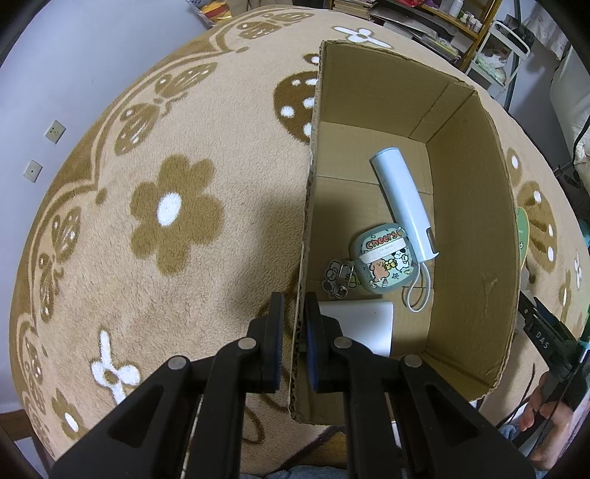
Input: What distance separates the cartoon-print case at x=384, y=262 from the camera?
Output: Approximately 0.172 metres.
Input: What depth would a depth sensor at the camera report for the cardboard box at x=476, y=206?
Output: I'd say 0.140 metres.
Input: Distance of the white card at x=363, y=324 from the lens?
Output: It's about 0.161 metres away.
